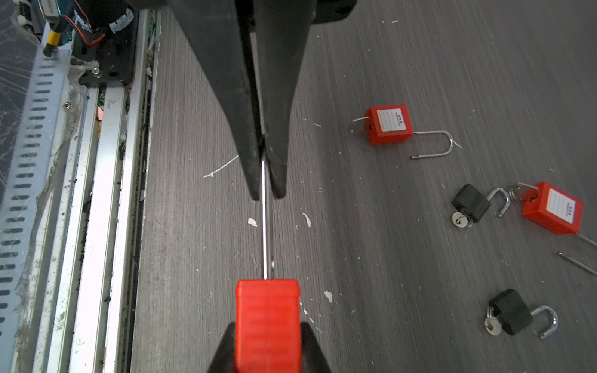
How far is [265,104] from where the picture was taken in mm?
87

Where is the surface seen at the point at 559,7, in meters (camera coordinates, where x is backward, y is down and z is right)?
(-0.456, -0.262, 0.403)

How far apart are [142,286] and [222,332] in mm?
89

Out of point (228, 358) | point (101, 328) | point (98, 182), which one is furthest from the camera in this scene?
point (98, 182)

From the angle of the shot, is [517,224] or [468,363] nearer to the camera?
[468,363]

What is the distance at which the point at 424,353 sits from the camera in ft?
0.859

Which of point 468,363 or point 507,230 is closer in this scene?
point 468,363

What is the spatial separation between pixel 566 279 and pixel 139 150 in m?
0.494

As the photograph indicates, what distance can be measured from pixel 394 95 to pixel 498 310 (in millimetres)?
253

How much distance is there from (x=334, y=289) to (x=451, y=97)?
0.937 ft

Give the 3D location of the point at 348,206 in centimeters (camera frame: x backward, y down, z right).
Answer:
(-29.4, 2.2, 5.4)

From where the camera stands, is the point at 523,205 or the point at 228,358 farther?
the point at 523,205

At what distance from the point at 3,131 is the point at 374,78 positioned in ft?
1.469

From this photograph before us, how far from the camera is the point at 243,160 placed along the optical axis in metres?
0.096

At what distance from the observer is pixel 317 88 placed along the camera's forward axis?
0.335 metres

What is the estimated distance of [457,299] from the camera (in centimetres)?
28.5

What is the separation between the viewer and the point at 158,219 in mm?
251

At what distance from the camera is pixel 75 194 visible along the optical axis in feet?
0.787

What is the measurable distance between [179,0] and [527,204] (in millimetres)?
400

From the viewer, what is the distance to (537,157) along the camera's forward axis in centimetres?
36.0

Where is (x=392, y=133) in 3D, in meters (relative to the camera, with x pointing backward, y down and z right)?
(-0.310, -0.057, 0.107)

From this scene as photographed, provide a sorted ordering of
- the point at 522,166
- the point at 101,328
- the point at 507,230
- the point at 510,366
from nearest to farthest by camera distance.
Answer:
the point at 101,328 → the point at 510,366 → the point at 507,230 → the point at 522,166

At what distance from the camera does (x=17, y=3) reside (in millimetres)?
277
